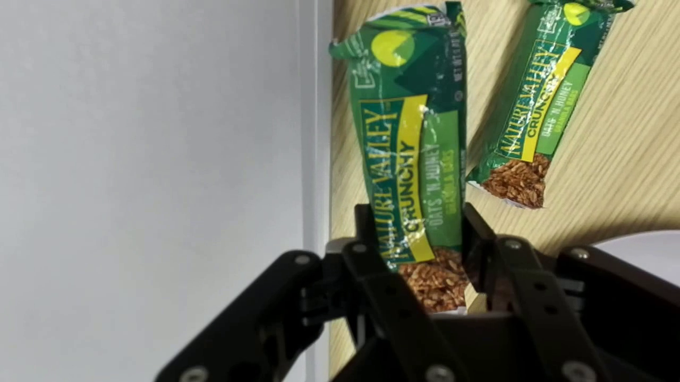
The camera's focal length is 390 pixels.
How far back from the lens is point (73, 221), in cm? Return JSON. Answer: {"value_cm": 27.5}
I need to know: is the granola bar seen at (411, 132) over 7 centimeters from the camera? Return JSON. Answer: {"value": true}
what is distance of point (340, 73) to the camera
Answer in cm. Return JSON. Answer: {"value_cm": 23.9}
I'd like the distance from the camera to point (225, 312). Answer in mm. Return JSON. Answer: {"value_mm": 95}
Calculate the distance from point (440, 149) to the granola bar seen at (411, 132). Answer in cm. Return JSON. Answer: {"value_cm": 1.2}
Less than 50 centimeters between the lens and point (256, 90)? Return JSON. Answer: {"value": true}
